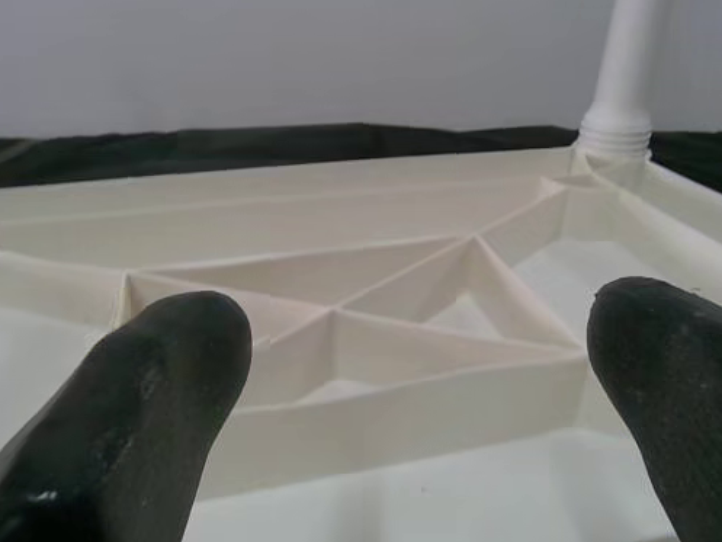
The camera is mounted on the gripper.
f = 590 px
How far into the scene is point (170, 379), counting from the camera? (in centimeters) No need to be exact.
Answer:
That's 7 centimeters.
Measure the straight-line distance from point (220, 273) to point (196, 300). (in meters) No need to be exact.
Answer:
I'd say 0.20 meters.
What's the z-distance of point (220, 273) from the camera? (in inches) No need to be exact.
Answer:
About 11 inches.
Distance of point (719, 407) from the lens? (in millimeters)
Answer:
Maybe 69 millimeters.
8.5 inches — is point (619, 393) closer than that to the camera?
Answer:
Yes
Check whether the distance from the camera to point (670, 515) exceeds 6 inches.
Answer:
No
